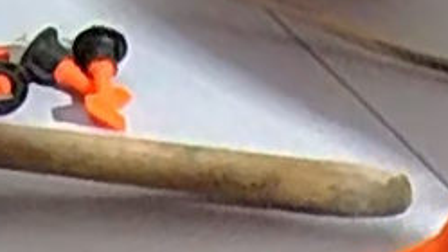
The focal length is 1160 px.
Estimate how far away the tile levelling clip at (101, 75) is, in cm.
67.9
